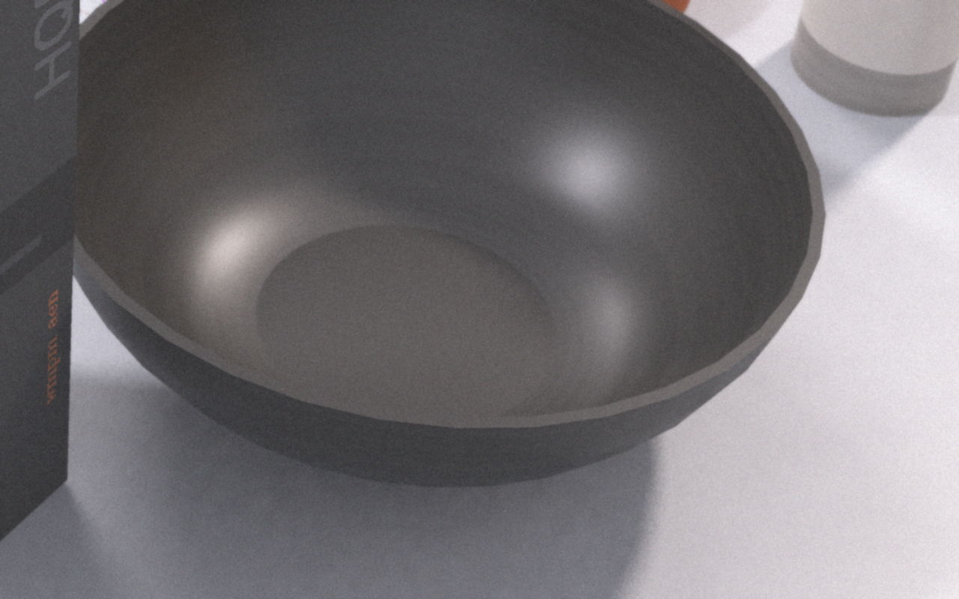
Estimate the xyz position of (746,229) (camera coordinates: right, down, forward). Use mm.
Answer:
(64, -17, 552)

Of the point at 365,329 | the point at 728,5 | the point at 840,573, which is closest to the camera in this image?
the point at 840,573

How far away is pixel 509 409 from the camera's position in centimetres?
54.0

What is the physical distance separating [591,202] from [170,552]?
0.495 feet

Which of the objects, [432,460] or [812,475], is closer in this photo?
[432,460]

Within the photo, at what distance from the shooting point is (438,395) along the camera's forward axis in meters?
0.541

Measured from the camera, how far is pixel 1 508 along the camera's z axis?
0.487 meters

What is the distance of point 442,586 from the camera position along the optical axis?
50.2cm

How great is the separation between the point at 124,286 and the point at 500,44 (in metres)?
0.127

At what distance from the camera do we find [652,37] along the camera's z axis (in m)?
0.581

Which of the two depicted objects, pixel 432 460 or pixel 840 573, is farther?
pixel 840 573

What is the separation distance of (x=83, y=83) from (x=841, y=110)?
0.227 m

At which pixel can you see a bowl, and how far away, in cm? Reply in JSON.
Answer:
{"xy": [437, 223], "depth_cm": 58.7}

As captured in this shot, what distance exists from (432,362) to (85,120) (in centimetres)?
9.9

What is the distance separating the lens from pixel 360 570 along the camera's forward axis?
502 millimetres

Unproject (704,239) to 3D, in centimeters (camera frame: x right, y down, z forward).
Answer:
(5.5, -1.5, 56.3)

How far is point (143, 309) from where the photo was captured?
1.540 feet

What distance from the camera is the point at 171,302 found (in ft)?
1.773
